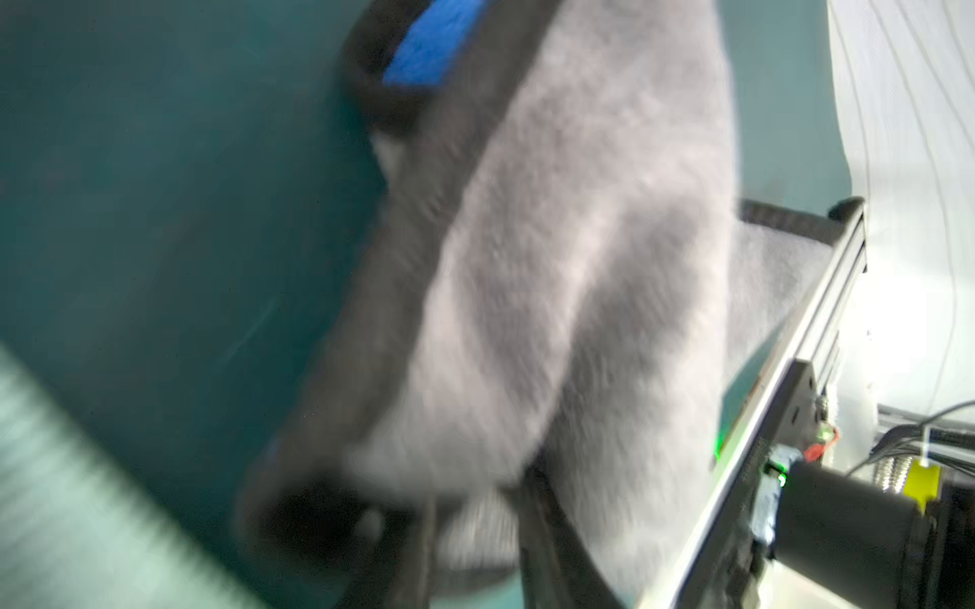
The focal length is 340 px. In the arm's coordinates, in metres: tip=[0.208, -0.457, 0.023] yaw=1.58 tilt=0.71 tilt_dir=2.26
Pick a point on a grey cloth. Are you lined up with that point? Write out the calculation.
Grey cloth: pixel (570, 293)
Where the gripper would land if it went straight down: (485, 491)
Gap right in the picture ≈ 0.006 m
Gap up in the picture ≈ 0.053 m
Picture right, in the arm's axes = (cos(yaw), sin(yaw)) = (cos(1.58), sin(1.58)) = (-0.009, 1.000)
Picture up, in the arm's axes = (-sin(yaw), cos(yaw)) = (-1.000, -0.009)
Move = gap right × picture right + gap up × picture up = 0.006 × (-0.009, 1.000) + 0.053 × (-1.000, -0.009) = (-0.053, 0.006) m
Target = tip + move = (0.208, -0.457) + (-0.053, 0.006) = (0.155, -0.451) m
Length of the move = √((-0.053)² + 0.006²) = 0.053 m
Lined up (within 0.02 m)? 0.053 ≥ 0.02, so no
